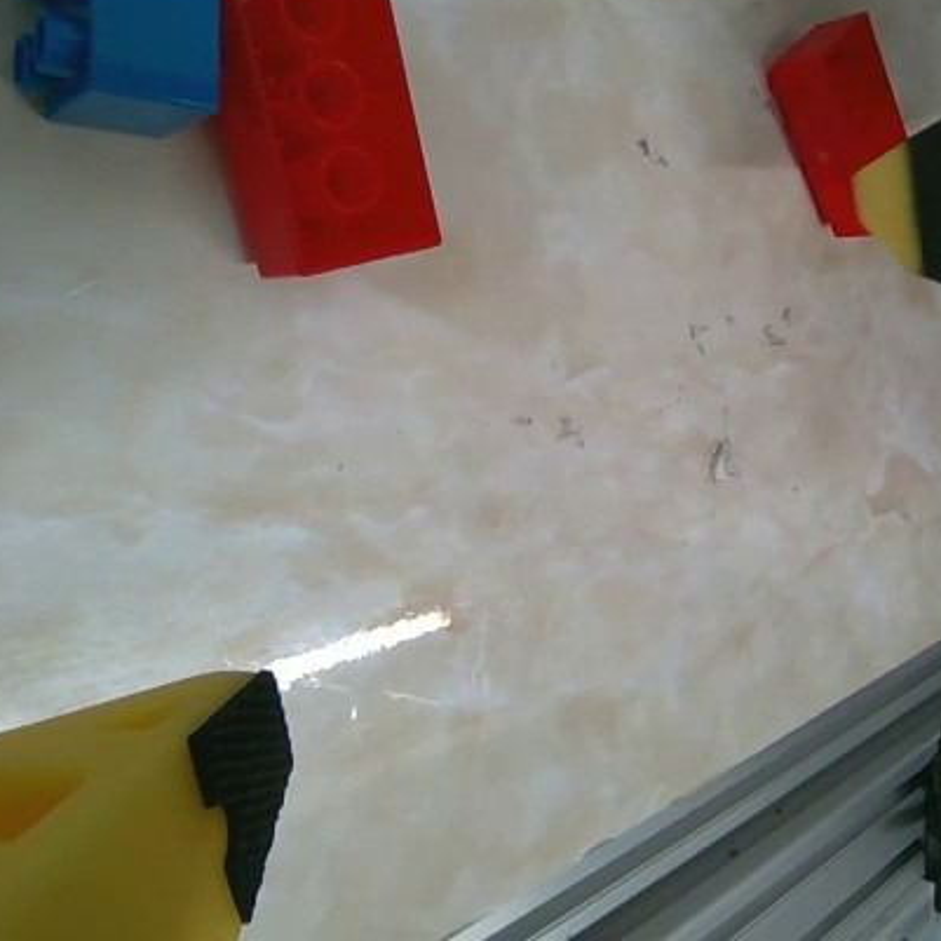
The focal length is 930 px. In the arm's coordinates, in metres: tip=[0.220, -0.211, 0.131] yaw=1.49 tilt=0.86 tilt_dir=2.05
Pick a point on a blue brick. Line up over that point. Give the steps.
Blue brick: at (120, 3)
Spot straight below the gripper: (182, 541)
Offset right in the image ≈ -0.019 m
Offset up in the image ≈ 0.091 m
Image right, in the arm's axes = (cos(yaw), sin(yaw)) = (cos(1.49), sin(1.49)) = (0.081, 0.997)
Image up, in the arm's axes = (-sin(yaw), cos(yaw)) = (-0.997, 0.081)
Move = offset right × image right + offset up × image up = -0.019 × (0.081, 0.997) + 0.091 × (-0.997, 0.081) = (-0.092, -0.012) m
Target = tip + move = (0.220, -0.211) + (-0.092, -0.012) = (0.128, -0.223) m
Distance to move = √((-0.092)² + (-0.012)²) = 0.093 m
Lined up to begin with (within 0.02 m)? 0.093 ≥ 0.02, so no
